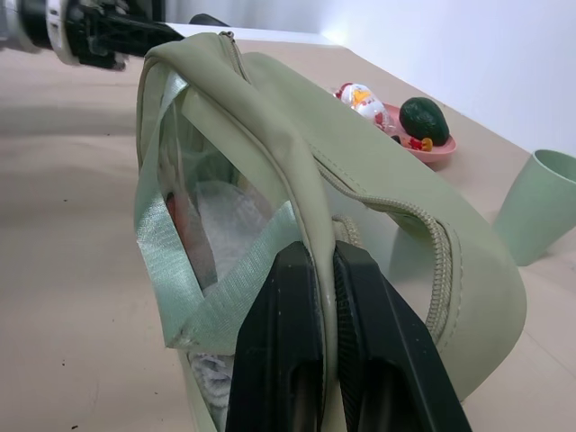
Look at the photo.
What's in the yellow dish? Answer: The dish is pink; it holds a dark green item and wrapped items.
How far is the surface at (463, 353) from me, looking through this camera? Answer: ~3.4 in.
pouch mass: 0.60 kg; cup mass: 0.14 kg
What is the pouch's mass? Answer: 0.60 kg
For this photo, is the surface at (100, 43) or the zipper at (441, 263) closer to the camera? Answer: The zipper at (441, 263).
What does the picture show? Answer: A black gripper holds the edge of an open, pale green zippered pouch on a table, with a dish of small items and a green cup behind it.
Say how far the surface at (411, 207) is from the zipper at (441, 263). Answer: ~0.8 in.
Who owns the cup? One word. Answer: Unknown
